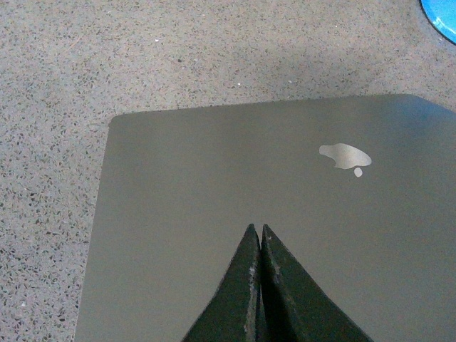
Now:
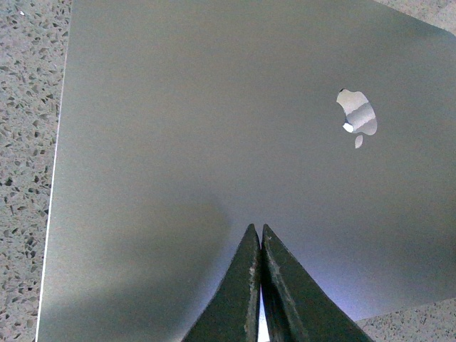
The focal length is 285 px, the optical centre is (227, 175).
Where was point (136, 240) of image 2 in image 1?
out of view
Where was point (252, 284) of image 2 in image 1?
on the gripper
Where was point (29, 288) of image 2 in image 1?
out of view
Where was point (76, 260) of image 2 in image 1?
out of view
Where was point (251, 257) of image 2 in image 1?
on the gripper
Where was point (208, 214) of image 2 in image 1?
hidden
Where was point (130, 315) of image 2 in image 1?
out of view
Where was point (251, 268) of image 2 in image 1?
on the gripper
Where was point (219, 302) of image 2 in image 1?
on the gripper
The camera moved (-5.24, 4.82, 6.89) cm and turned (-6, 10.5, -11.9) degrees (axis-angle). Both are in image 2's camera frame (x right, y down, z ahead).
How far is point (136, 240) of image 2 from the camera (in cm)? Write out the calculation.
In image 1: out of view, so can't triangulate
Depth ≈ 9.4 cm
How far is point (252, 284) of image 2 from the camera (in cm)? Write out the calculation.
In image 1: it moves with the camera, so can't triangulate
Depth ≈ 6.8 cm
